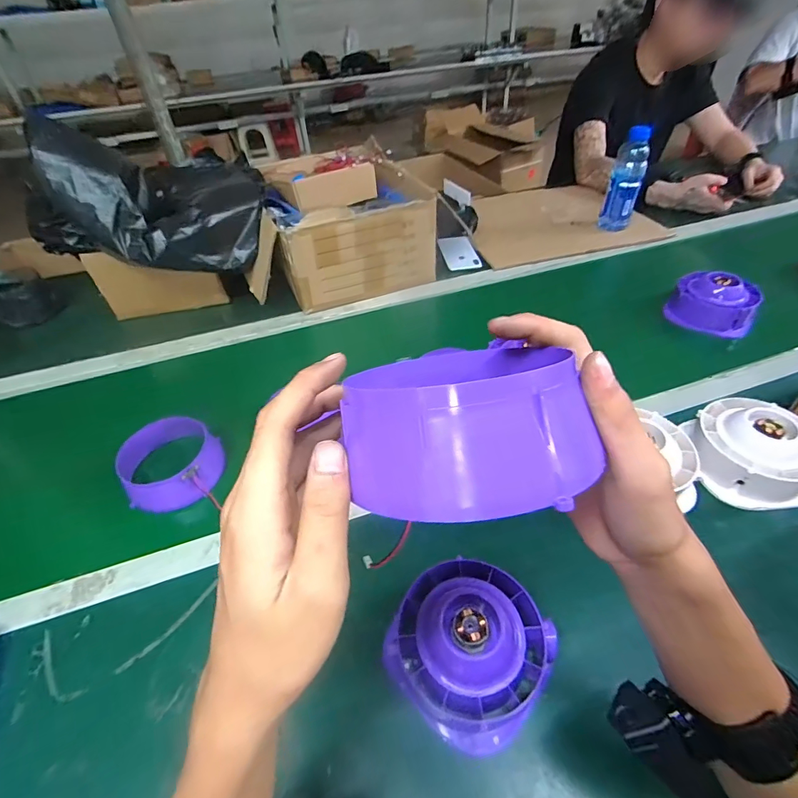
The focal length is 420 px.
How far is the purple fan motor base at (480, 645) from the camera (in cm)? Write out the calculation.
Endpoints: (515, 579), (430, 727)
Physical size ≈ 15.7 cm
Size in the image = √((515 − 430)² + (727 − 579)²) = 171 px
Distance = focal length × physical size / size in the image = 420 × 15.7 / 171 = 38.6 cm
